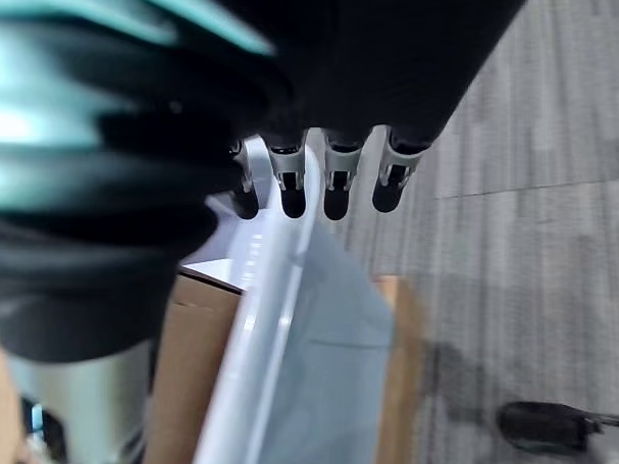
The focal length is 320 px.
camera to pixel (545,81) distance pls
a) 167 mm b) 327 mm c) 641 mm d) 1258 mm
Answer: c)
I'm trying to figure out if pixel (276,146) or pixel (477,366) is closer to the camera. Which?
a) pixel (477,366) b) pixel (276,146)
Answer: b)
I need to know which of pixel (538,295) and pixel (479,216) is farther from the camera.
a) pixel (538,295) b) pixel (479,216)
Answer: b)
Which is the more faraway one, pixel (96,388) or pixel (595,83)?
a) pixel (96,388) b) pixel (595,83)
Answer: b)
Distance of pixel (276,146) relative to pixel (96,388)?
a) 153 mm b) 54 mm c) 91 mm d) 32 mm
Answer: c)
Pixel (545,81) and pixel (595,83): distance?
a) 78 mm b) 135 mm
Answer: a)
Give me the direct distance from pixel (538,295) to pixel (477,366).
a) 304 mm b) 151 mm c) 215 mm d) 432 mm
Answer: b)
